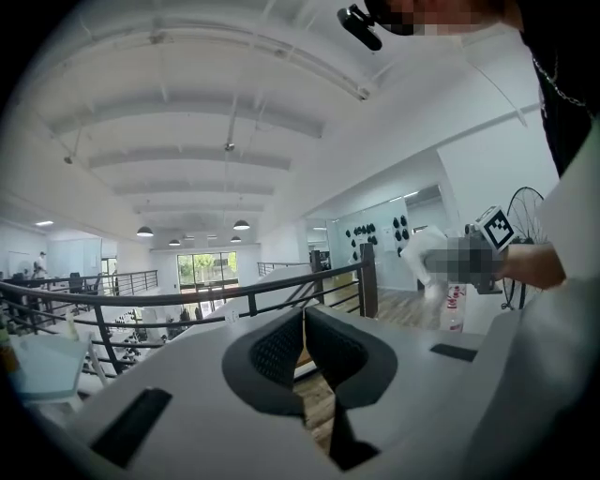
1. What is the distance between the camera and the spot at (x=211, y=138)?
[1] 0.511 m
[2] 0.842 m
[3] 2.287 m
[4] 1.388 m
3
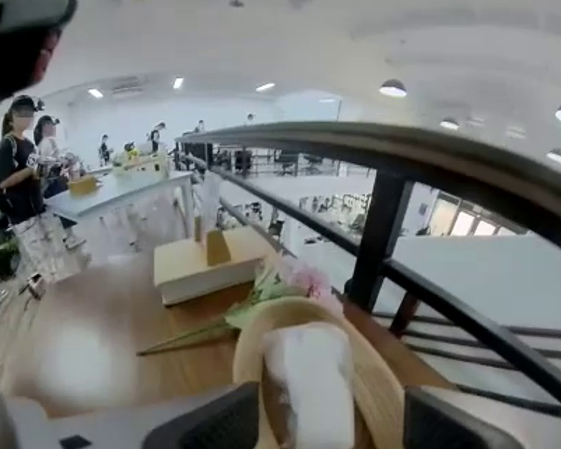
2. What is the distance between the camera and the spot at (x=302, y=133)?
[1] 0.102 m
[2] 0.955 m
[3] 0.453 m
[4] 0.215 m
3
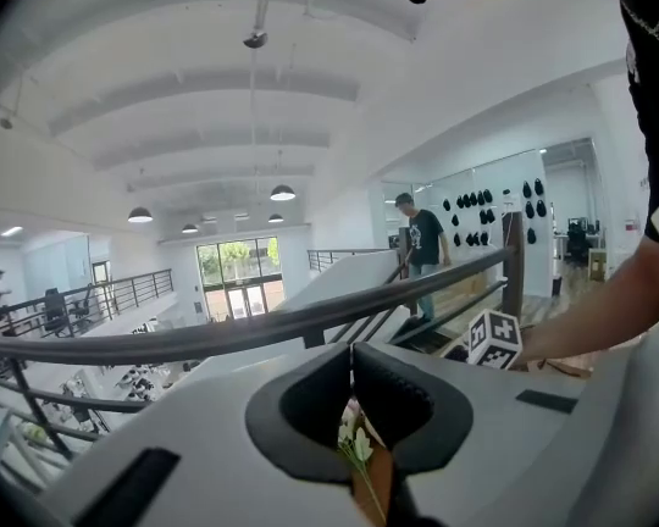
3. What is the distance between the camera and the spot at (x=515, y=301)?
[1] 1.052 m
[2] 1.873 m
1
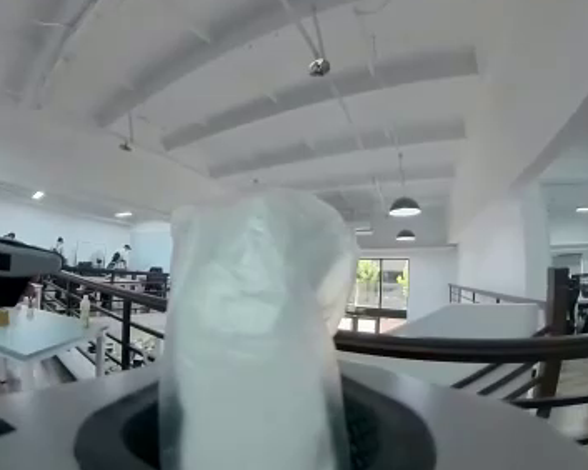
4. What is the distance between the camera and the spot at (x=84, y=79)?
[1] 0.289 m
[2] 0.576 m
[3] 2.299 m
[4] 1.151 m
3
